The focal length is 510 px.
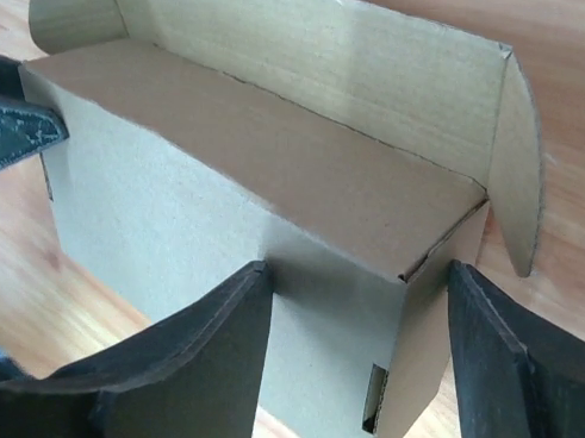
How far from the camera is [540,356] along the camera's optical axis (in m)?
0.075

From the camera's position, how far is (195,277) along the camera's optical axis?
0.589 feet

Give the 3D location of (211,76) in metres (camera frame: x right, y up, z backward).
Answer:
(-0.031, 0.056, -0.204)

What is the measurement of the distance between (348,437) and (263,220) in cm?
7.0

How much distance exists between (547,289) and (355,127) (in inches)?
3.42

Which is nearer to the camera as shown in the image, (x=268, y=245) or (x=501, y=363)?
(x=501, y=363)

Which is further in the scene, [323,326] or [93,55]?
[93,55]

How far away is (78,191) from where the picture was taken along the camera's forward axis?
217mm

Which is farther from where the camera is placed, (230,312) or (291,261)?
(291,261)

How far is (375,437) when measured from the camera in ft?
0.478

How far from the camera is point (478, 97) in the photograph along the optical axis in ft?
0.458

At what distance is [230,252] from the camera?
16.0 cm

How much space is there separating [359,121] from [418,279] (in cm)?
6.8

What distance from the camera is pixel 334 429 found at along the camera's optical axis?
155 millimetres

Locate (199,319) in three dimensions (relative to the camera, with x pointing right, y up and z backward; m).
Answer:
(-0.018, -0.020, -0.102)

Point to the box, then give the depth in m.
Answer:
(215, 171), 0.153 m

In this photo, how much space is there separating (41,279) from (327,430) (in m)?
0.291

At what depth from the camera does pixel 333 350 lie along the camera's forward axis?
142 millimetres
